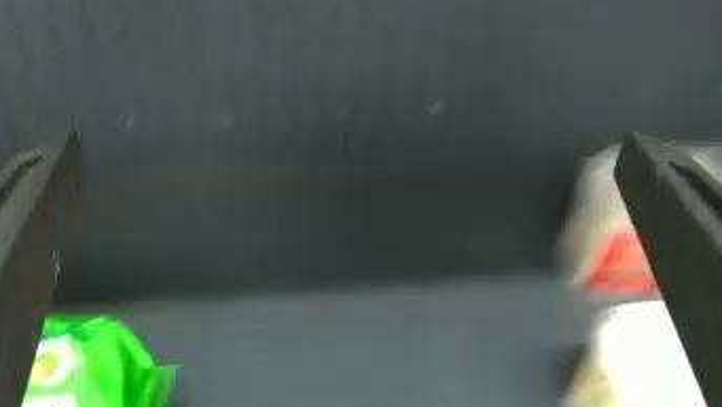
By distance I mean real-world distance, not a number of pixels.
- the point at x=217, y=372 to the point at x=540, y=316 straight line: 0.217 m
- the point at x=468, y=282 distance to camera: 0.497 m
- the point at x=341, y=272 camera depth: 0.497 m
- distance from the point at x=255, y=329 to the point at x=115, y=302: 0.100 m
